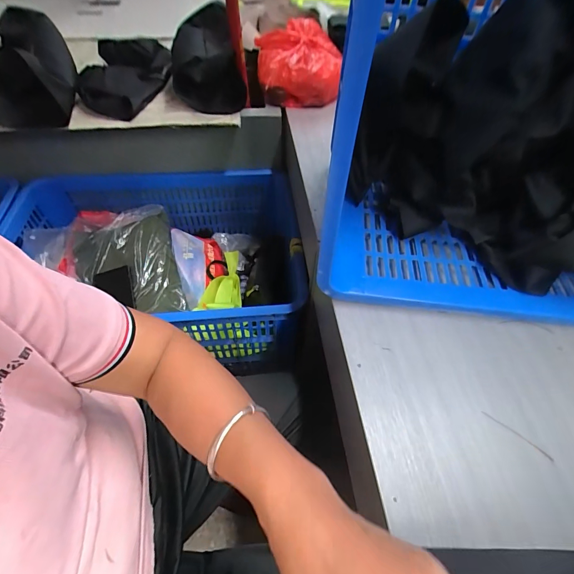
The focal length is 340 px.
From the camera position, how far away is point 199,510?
45.0 centimetres

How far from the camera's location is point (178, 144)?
2.291ft

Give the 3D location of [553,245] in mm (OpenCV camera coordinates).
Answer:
(316, -50, 395)

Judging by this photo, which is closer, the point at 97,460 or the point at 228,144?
the point at 97,460

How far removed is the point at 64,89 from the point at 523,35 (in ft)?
2.30

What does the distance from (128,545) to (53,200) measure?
0.76 meters

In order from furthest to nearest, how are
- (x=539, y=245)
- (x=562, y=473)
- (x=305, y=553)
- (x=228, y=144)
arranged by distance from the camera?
(x=228, y=144)
(x=539, y=245)
(x=562, y=473)
(x=305, y=553)

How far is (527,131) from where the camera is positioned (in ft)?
1.23

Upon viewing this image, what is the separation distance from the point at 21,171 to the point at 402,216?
77.4cm

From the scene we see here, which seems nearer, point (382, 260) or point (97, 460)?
point (97, 460)

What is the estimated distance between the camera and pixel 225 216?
0.91m

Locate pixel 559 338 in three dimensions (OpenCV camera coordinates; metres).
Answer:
(0.336, 0.063, 0.414)

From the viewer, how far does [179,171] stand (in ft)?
2.57

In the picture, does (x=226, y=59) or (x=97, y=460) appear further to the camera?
(x=226, y=59)

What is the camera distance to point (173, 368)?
0.987 ft

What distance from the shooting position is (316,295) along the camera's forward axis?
1.811 feet

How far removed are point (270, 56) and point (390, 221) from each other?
508 mm

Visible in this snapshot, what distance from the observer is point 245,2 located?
39.94 inches

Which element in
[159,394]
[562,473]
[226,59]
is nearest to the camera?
[159,394]

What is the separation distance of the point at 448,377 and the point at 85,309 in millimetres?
363

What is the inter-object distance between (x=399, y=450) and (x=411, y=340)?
0.12m

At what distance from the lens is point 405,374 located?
38.5 cm

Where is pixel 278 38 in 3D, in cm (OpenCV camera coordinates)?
(-2.0, -55.7, 74.4)
